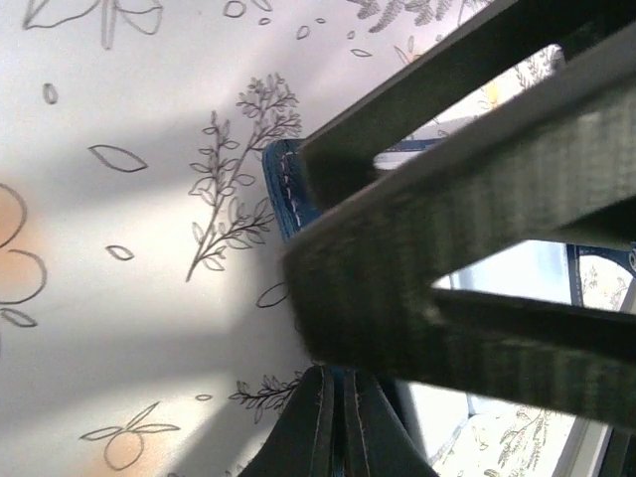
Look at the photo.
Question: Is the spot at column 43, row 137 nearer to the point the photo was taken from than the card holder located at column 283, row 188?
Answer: Yes.

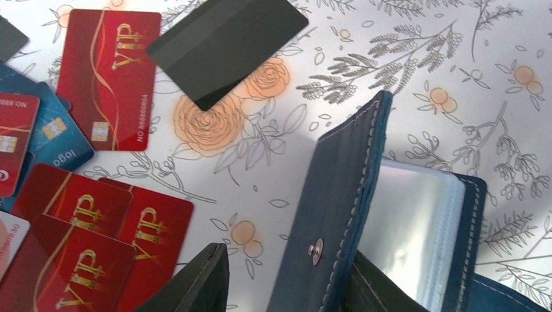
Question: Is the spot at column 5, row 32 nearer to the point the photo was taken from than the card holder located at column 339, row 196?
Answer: No.

